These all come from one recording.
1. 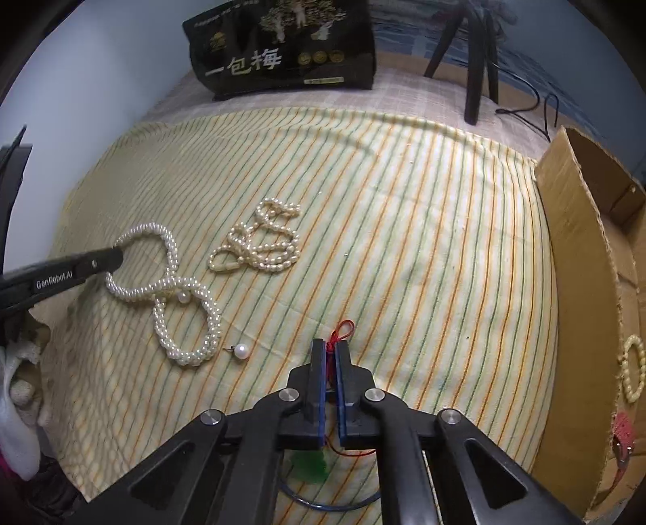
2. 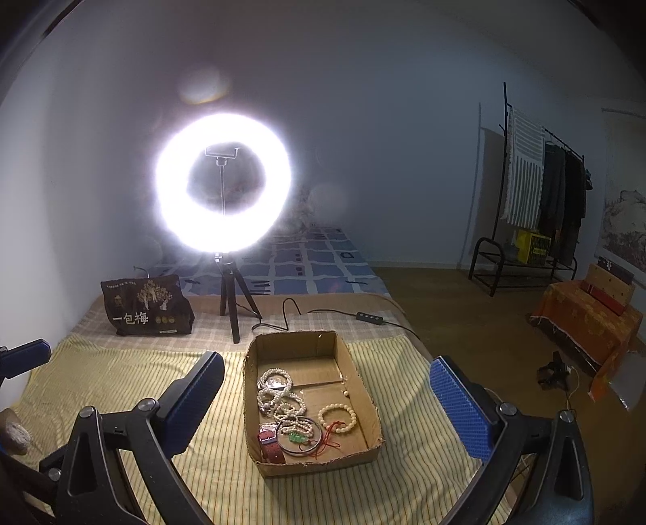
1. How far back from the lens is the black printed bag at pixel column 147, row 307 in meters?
0.483
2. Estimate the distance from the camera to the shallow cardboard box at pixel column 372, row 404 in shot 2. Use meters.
0.321
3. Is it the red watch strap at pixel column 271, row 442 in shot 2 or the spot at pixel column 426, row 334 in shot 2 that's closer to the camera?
red watch strap at pixel column 271, row 442 in shot 2
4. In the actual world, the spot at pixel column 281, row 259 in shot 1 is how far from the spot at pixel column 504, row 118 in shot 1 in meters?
0.310
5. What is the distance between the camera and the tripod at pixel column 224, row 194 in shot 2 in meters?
0.453
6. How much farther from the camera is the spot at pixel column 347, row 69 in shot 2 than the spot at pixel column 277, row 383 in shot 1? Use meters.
1.197
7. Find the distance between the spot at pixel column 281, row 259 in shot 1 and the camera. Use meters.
0.144
